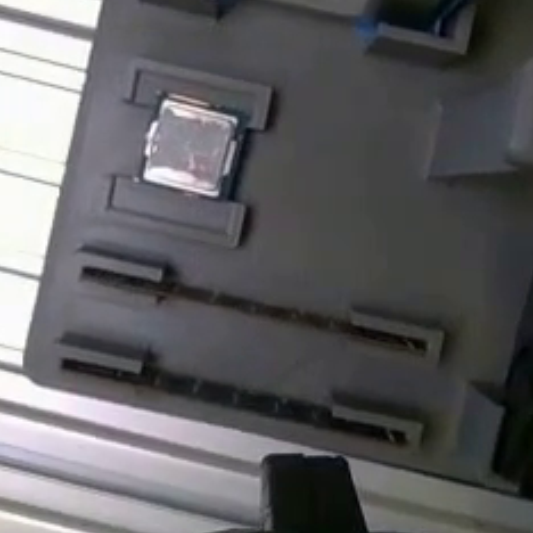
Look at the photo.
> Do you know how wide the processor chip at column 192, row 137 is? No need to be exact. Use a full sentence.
Side to side, the width of the processor chip at column 192, row 137 is about 35 mm.
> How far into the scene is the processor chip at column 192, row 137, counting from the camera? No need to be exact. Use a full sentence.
Seen from the camera, the processor chip at column 192, row 137 lies at a depth of 349 mm.
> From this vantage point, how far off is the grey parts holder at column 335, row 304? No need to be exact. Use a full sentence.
The grey parts holder at column 335, row 304 sits 362 mm from the camera.
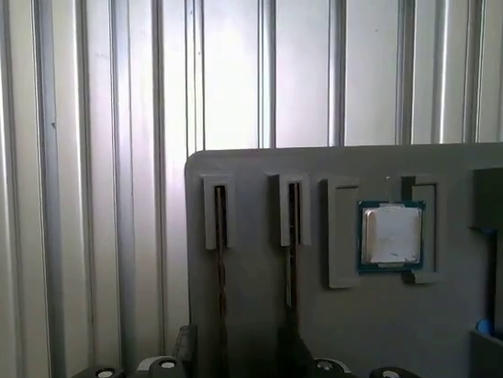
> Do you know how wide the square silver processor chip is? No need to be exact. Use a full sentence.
Side to side, the width of the square silver processor chip is about 32 mm.
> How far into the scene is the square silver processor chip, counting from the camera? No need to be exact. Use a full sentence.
Seen from the camera, the square silver processor chip lies at a depth of 188 mm.
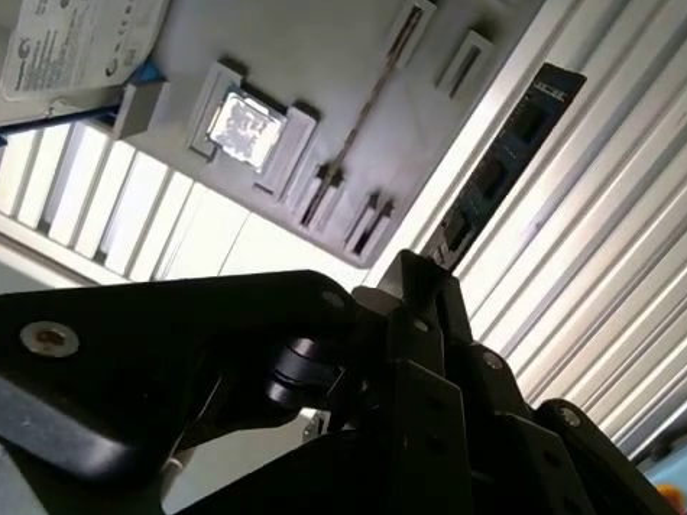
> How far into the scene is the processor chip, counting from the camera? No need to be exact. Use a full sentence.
Seen from the camera, the processor chip lies at a depth of 328 mm.
